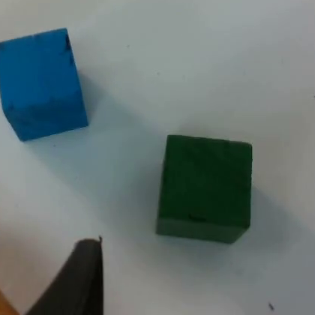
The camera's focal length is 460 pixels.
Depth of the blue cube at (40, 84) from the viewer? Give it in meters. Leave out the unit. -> 0.272
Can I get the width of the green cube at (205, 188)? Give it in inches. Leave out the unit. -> 1.9
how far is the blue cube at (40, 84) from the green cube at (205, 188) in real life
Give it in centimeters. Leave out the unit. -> 11.3
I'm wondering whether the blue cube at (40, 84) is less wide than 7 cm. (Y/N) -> Y
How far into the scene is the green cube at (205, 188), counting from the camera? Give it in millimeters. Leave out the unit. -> 245
